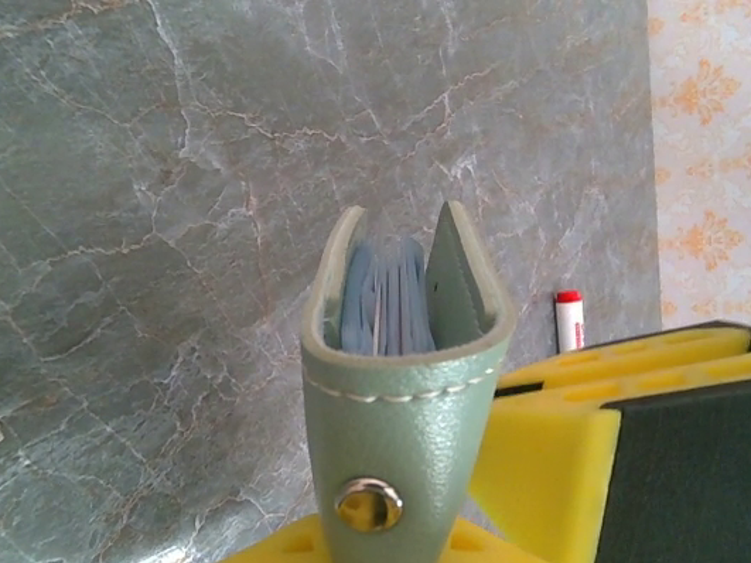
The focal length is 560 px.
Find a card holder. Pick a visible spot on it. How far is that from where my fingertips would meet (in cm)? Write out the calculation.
Where the fingertips would meet: at (380, 546), depth ≈ 9.4 cm
Card holder: at (398, 410), depth ≈ 5.1 cm
Forward = object depth − fingertip depth = 5.1 − 9.4 = -4.3 cm
Right of the fingertips ≈ 0.1 cm
Down from the fingertips ≈ -2.8 cm
Straight-line distance = √(forward² + right² + down²) = √((-4.3)² + 0.1² + (-2.8)²) = 5.1 cm
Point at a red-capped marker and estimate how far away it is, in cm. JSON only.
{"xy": [570, 307], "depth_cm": 33.2}
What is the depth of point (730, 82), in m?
0.50
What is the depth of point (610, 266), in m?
0.42
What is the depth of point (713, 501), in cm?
8.4
